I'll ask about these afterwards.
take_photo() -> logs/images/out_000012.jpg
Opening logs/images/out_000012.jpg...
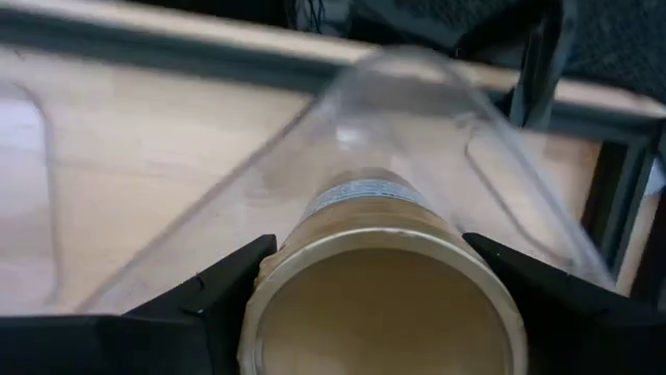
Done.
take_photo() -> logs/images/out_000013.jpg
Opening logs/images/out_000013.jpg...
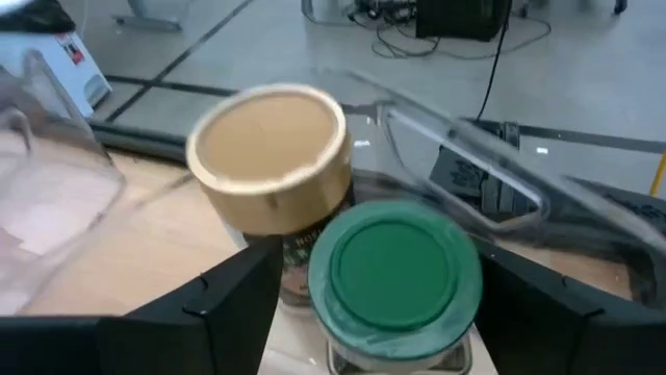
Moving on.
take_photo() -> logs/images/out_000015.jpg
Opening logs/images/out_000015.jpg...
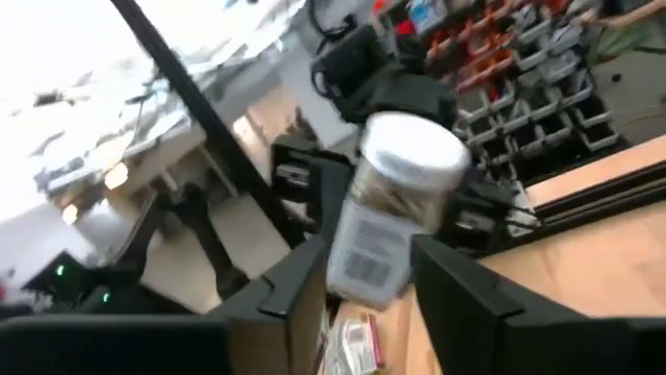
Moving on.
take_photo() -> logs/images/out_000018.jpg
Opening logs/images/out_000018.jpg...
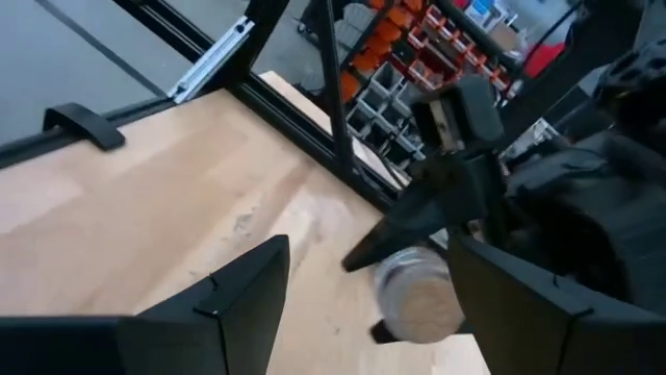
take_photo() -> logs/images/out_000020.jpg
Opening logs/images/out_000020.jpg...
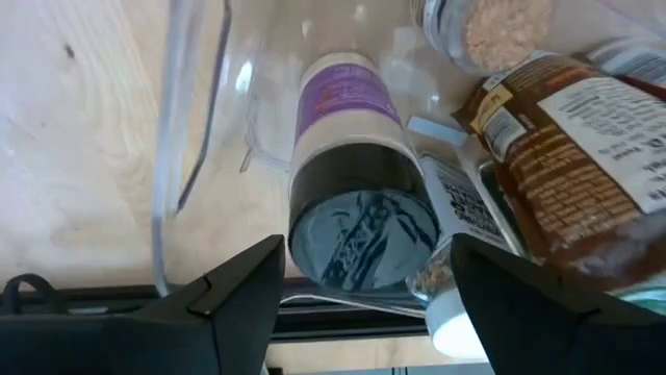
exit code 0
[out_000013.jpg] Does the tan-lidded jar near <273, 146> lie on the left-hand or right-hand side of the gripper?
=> left
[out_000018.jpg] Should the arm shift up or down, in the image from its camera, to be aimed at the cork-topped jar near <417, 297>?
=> down
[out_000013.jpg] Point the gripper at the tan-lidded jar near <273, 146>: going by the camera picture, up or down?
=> up
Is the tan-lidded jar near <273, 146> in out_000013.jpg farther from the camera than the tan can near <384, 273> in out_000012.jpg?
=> yes
